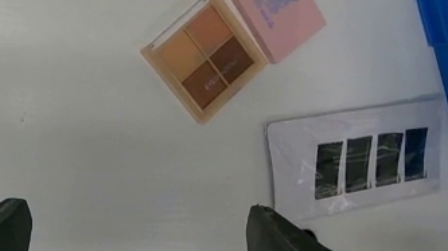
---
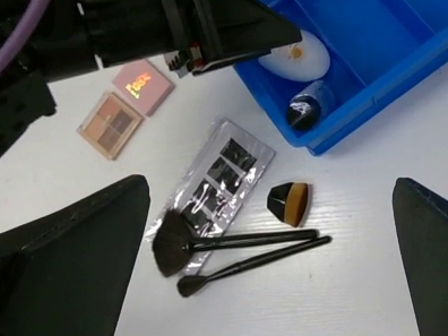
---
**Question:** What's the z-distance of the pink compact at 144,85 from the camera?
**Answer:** 565 mm.

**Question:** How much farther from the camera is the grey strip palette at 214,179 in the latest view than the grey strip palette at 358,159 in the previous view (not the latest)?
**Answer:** 92 mm.

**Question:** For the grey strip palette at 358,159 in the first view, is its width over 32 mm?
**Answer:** Yes.

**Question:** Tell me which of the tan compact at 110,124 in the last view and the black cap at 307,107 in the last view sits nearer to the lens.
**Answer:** The black cap.

